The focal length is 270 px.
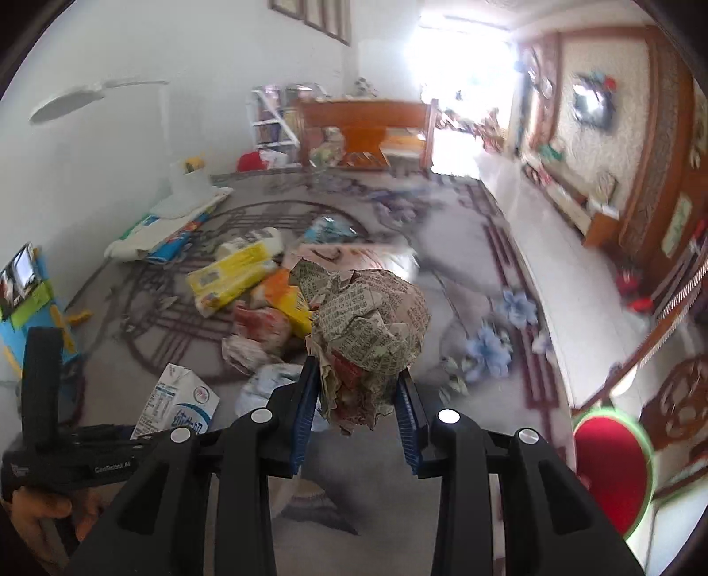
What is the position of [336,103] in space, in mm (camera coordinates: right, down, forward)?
(-52, -551, 625)

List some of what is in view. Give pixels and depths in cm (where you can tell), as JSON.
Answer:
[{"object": "crumpled newspaper ball", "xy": [371, 323], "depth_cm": 9.4}, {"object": "wooden chair", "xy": [367, 129], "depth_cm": 66.2}, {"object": "red stool", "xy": [610, 461]}, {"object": "white lamp", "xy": [89, 97]}]

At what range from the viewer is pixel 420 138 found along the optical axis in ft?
2.190

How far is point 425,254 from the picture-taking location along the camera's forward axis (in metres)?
0.386

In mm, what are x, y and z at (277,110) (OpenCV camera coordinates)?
(-334, -815, 938)

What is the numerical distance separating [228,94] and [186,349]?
1057mm

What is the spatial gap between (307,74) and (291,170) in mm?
1388

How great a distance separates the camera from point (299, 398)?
8.7 centimetres

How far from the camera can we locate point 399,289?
0.344ft

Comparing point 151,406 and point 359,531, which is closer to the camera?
point 359,531

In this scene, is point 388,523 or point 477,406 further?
point 477,406

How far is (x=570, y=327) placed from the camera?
116.8 centimetres

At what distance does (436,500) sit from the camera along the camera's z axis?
16.4 centimetres

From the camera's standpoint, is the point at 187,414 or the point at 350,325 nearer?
the point at 350,325

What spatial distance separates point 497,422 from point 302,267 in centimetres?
21.4

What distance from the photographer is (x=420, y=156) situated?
68.1 centimetres

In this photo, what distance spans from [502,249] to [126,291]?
0.658 m

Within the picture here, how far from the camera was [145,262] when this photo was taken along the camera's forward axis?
1.398ft
